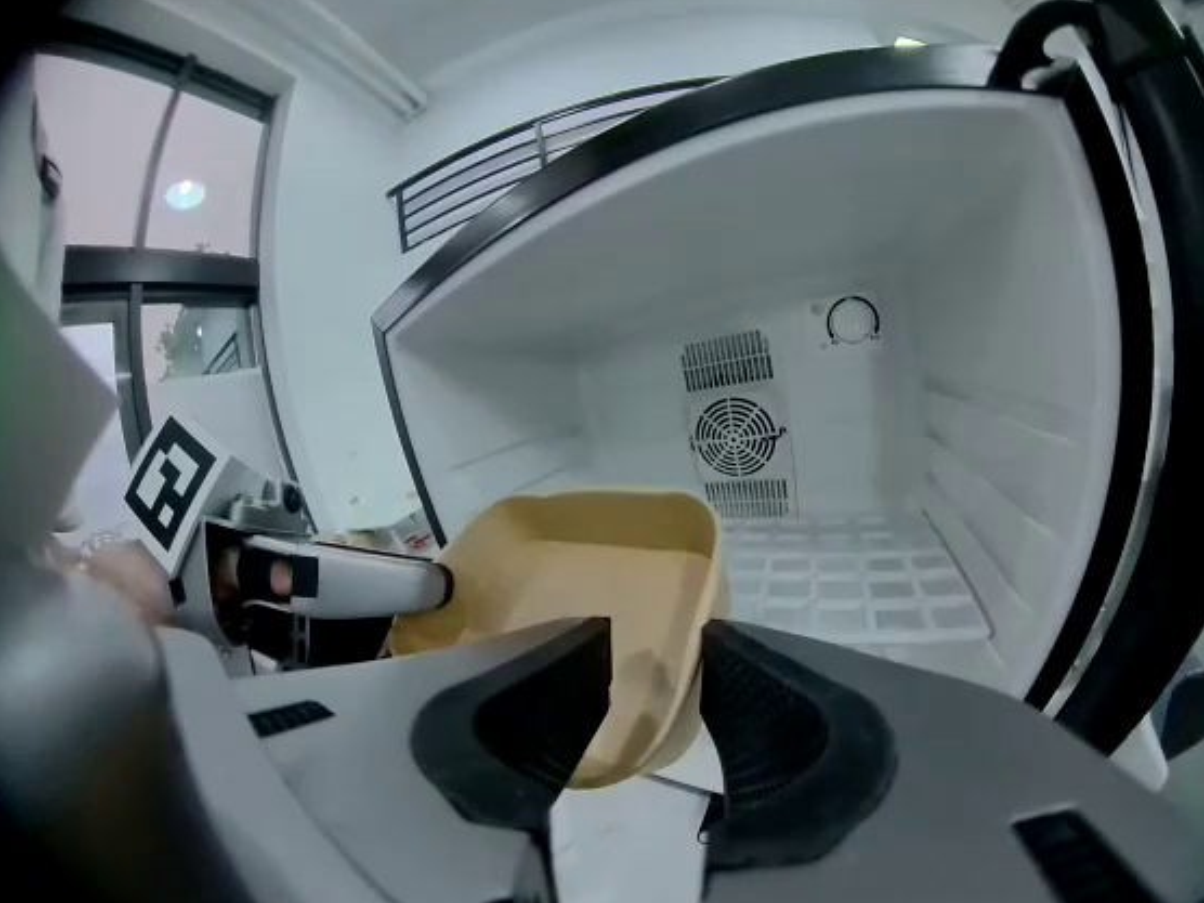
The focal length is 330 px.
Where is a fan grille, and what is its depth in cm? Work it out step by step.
Location: (735, 438)
Edge pixels: (698, 418), (772, 454)
Size in the image = √((772 - 698)² + (454 - 418)²) = 82 px
Real size ≈ 8.1 cm
Depth = focal length · real size / size in the image = 330 · 8.1 / 82 = 32.6 cm
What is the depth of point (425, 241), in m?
2.35
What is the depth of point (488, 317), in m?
0.21
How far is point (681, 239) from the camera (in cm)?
15.6
